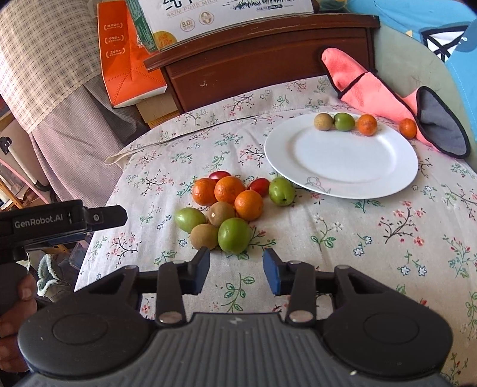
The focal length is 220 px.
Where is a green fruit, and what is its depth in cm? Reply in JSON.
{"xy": [234, 231], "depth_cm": 19.3}
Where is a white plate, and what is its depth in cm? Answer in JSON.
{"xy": [333, 163], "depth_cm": 24.6}
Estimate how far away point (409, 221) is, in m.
0.167
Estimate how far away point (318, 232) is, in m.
0.191
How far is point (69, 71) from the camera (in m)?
0.381
